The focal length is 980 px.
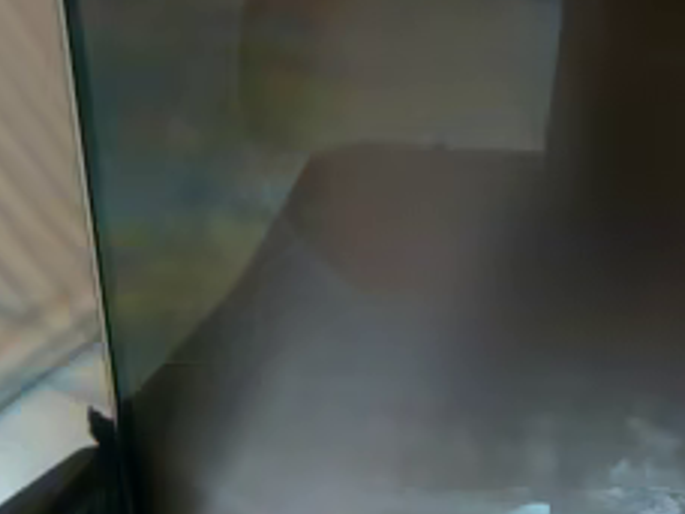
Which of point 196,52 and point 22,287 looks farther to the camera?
point 22,287

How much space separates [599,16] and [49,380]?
35.1 centimetres

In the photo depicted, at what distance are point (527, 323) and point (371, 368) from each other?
0.049ft

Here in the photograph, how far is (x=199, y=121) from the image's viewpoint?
88 mm

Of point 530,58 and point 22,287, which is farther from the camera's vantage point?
point 22,287

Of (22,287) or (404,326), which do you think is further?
(22,287)

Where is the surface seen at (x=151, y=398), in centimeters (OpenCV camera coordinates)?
(-1.7, 1.3, 9.7)

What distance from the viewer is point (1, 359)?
0.378 metres

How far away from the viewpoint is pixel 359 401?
0.093m

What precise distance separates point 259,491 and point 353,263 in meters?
0.025

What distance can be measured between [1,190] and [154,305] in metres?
0.242

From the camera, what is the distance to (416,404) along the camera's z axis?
9.2 cm

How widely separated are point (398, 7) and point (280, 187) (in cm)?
1.9

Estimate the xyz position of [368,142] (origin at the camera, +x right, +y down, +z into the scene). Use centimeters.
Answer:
(0.2, -1.0, 8.5)

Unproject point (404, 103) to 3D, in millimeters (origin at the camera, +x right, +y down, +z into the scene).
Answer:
(5, -13, 83)

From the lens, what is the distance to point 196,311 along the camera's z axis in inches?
3.69

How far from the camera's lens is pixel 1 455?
42.0cm

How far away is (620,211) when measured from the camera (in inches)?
3.23

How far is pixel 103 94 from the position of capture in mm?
89

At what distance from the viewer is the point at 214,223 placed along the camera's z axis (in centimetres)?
9.1
